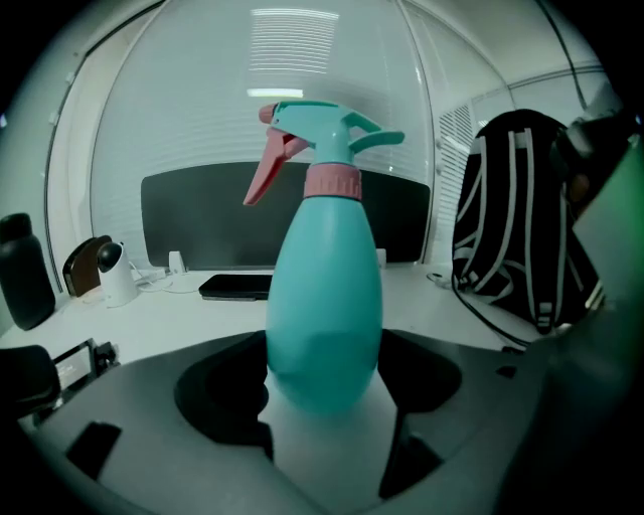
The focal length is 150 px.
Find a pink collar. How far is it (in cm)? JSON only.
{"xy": [332, 182], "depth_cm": 6.0}
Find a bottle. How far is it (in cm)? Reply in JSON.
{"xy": [324, 303], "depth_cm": 5.4}
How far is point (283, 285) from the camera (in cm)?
6.2
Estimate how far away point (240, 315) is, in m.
0.20
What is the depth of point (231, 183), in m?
0.28
